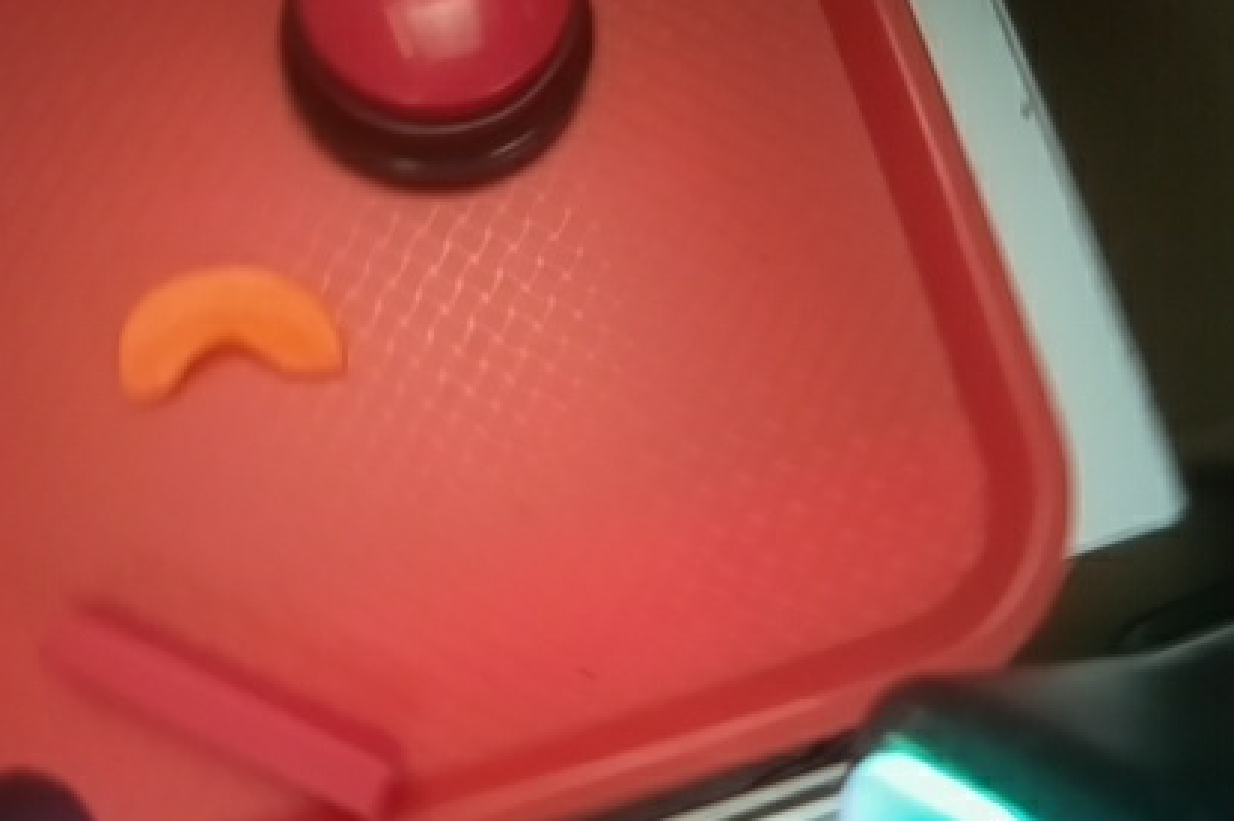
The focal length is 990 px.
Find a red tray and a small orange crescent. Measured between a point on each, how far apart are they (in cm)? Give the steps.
Red tray: at (679, 459), depth ≈ 27.6 cm
Small orange crescent: at (197, 316), depth ≈ 27.1 cm
Offset in the image plane ≈ 14.0 cm
Depth offset = 27.6 - 27.1 = 0.5 cm
Distance = √(offset in the image plane² + depth offset²) = √(14.0² + 0.5²) = 14.0 cm
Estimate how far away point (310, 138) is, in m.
0.283
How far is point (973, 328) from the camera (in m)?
0.274
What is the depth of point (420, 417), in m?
0.276
